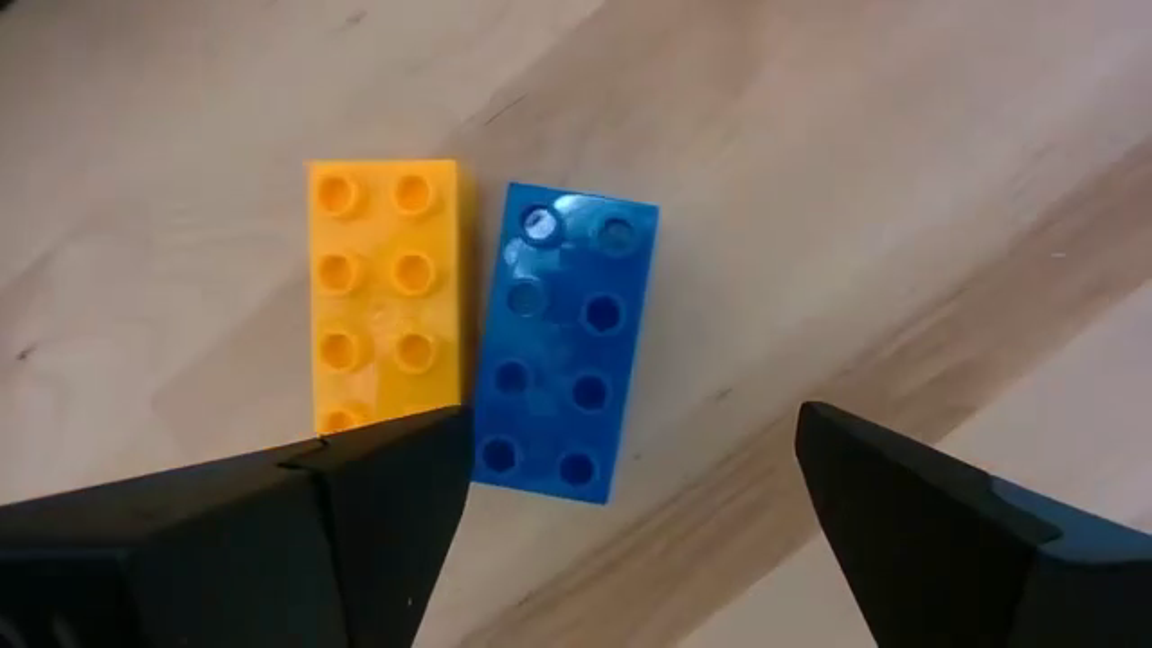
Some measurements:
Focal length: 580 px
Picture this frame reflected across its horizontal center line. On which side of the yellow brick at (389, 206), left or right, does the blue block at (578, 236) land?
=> Right
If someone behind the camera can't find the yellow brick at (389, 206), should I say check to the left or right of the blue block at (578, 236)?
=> Left
